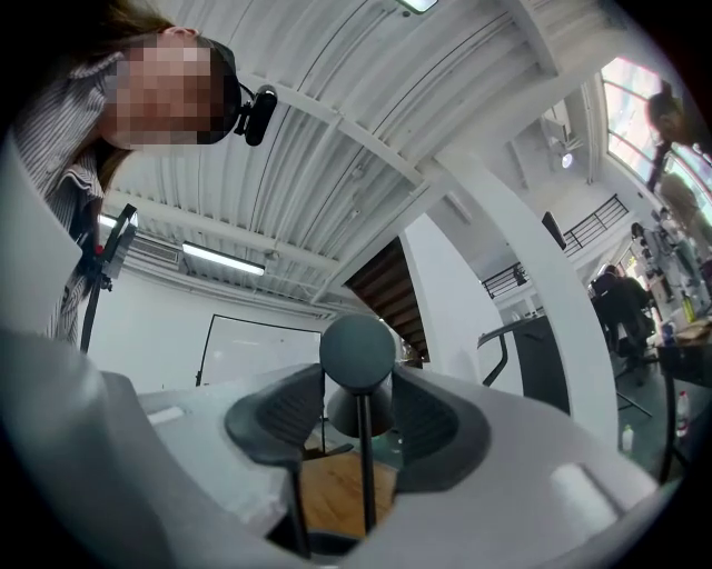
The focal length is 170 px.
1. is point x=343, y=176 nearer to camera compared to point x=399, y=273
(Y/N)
Y.
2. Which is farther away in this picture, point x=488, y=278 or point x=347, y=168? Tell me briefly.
The farther one is point x=488, y=278.
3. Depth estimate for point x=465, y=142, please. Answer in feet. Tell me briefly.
I'd say 3.5 feet.
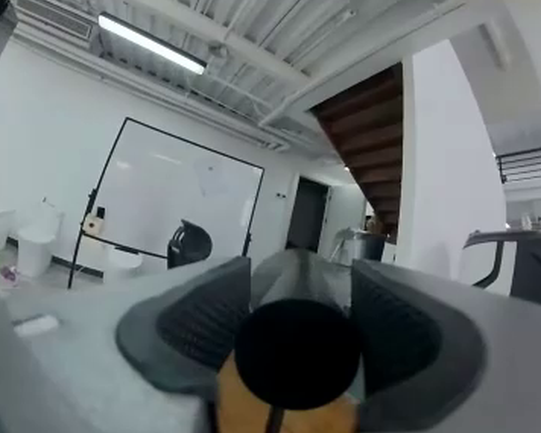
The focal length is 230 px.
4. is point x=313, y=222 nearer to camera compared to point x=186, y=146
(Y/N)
N.
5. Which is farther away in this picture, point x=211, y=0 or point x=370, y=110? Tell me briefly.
The farther one is point x=370, y=110.
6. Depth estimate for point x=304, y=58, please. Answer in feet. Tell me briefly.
I'd say 6.3 feet.
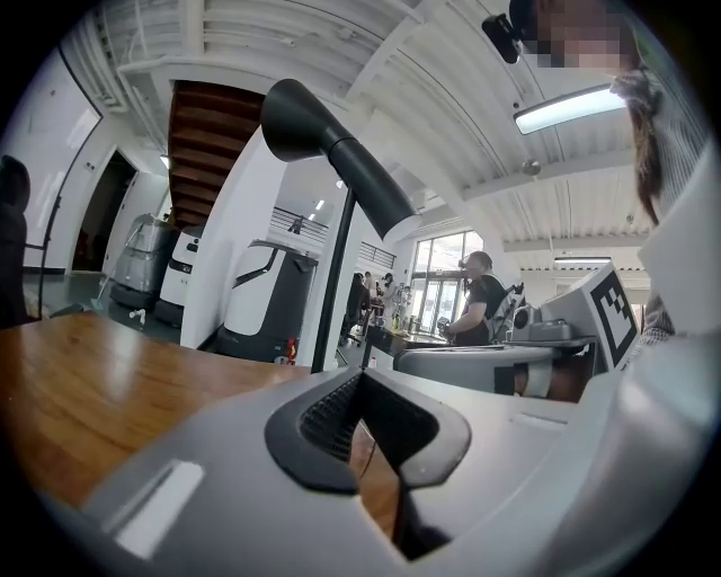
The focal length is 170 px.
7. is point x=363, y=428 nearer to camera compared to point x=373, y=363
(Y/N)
Y.
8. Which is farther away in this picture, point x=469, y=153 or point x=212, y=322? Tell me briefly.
The farther one is point x=469, y=153.
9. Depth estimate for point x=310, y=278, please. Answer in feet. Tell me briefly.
I'd say 4.7 feet.
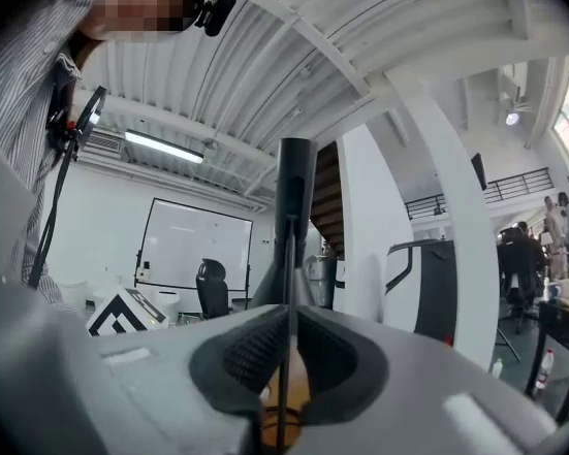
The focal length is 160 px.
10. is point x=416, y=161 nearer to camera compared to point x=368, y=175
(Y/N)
N.
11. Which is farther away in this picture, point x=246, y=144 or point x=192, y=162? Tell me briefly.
The farther one is point x=192, y=162.
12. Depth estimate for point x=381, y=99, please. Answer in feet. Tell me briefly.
I'd say 3.6 feet.
